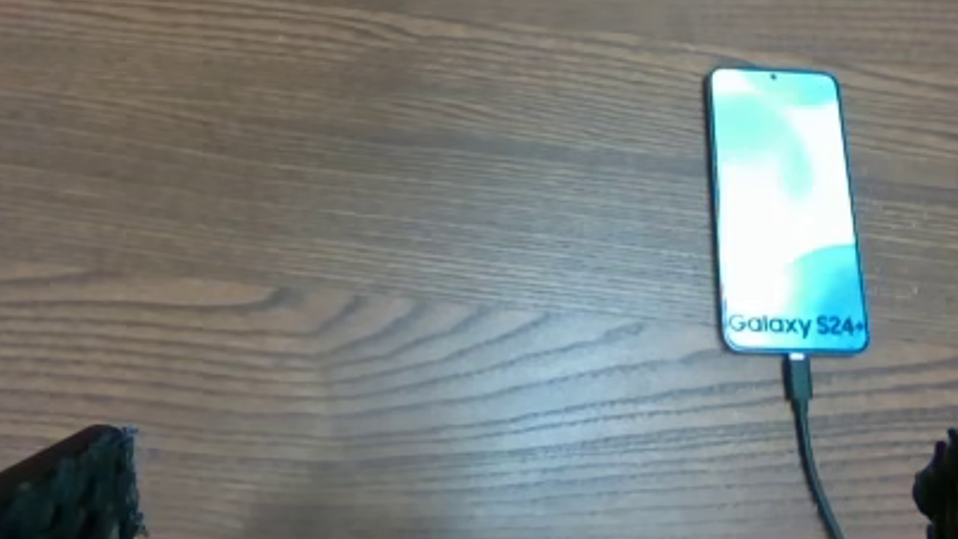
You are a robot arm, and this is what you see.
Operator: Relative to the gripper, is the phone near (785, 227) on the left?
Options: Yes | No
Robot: No
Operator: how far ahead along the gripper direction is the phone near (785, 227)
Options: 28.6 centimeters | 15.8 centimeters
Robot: 28.6 centimeters
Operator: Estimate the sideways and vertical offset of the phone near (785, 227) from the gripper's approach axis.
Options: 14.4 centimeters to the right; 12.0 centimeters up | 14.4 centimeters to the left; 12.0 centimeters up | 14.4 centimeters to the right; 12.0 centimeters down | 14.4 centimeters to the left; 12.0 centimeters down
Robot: 14.4 centimeters to the right; 12.0 centimeters down
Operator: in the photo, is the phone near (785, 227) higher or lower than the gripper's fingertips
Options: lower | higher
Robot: higher
